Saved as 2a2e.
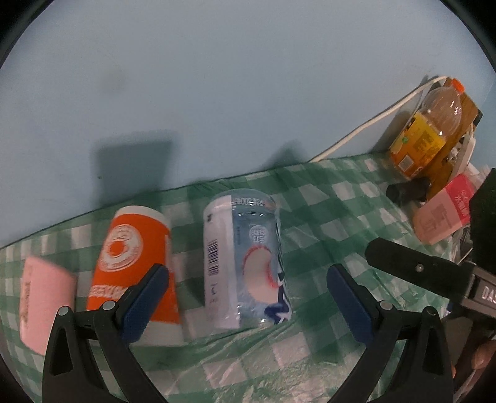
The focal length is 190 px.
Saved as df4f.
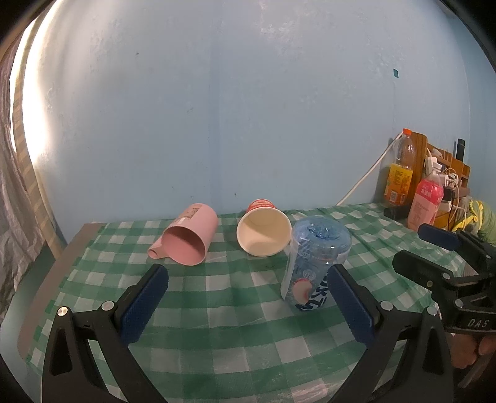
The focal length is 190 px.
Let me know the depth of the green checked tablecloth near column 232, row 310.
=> 216 millimeters
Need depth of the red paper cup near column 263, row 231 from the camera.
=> 353 millimeters
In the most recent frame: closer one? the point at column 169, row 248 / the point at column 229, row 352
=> The point at column 229, row 352
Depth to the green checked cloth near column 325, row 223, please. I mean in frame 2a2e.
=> 230 millimeters
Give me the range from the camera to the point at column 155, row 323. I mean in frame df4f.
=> 182 millimeters
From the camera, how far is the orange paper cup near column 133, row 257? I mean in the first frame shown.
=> 114 millimeters
